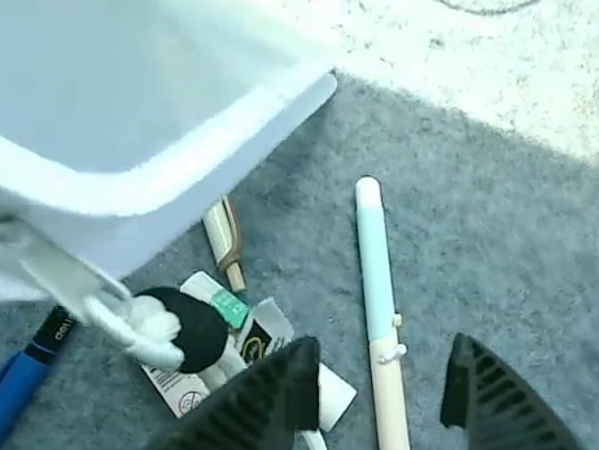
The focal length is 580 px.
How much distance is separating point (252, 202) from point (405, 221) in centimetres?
6.9

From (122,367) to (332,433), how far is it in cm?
9.0

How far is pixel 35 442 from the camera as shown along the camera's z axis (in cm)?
23.9

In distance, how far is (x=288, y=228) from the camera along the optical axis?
262mm

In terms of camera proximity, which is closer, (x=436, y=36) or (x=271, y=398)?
(x=271, y=398)

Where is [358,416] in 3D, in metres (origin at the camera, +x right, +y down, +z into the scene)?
(0.024, 0.079, 0.236)

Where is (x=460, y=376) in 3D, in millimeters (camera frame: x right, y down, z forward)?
(33, 31, 115)

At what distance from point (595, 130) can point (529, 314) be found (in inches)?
3.89

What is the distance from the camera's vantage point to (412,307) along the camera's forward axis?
249 millimetres

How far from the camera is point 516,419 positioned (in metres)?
0.10

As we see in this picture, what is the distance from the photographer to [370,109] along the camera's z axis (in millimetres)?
279

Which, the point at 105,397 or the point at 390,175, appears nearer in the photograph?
the point at 105,397

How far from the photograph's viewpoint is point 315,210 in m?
0.26

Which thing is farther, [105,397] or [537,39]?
[537,39]

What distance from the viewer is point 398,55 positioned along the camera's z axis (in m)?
0.29

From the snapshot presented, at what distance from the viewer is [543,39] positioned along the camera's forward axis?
0.944 feet

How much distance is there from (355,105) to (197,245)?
0.10m

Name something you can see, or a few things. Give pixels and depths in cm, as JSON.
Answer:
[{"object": "pale pen", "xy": [379, 307], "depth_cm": 24.0}]
